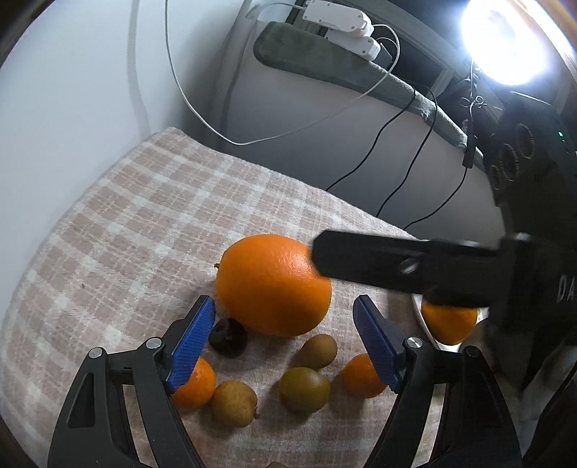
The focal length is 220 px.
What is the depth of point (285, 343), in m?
0.150
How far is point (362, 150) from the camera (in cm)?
36.9
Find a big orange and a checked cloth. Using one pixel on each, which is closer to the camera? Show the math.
Big orange: at (274, 284), depth: about 11.5 cm
Checked cloth: at (144, 216), depth: about 16.6 cm
Comparison: 11.5 < 16.6
Answer: big orange
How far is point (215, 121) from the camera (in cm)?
38.4
